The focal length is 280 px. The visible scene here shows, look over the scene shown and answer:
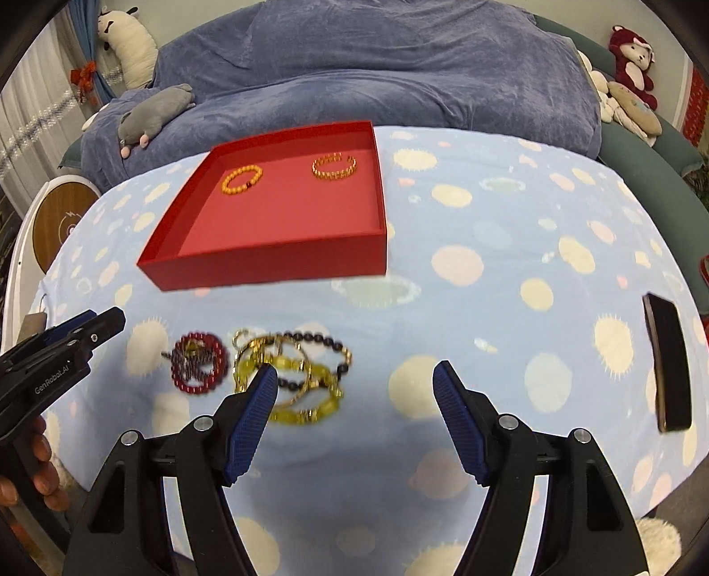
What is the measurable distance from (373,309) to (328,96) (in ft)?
2.687

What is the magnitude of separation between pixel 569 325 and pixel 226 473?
25.7 cm

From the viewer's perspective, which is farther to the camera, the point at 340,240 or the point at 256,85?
the point at 256,85

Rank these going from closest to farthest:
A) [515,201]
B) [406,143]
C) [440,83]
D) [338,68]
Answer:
[515,201] < [406,143] < [440,83] < [338,68]

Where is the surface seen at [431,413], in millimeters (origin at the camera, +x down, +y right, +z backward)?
(82, 51, -164)

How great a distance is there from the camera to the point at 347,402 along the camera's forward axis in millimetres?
175

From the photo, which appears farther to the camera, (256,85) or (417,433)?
(256,85)

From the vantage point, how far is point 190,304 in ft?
0.771

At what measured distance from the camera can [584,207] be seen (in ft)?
0.907

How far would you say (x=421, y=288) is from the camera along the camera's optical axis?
0.222 m

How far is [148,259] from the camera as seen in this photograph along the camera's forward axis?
0.737ft

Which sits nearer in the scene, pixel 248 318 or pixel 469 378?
pixel 469 378

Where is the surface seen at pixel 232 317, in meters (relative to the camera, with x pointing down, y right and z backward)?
(0.025, -0.105, -0.223)

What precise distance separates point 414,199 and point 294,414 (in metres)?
0.245

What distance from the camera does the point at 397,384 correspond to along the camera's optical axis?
0.588 feet

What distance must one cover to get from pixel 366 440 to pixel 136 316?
0.267 meters

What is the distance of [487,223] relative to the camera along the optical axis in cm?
26.3

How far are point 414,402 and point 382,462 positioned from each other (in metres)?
0.046

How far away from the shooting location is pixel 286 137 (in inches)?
13.69

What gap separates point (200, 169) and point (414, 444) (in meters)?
0.397

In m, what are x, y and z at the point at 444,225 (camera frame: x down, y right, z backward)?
(-0.064, 0.090, -0.264)

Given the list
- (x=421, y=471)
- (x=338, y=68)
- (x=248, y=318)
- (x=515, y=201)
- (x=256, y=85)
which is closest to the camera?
(x=421, y=471)

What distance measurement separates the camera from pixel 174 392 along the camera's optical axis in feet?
0.604
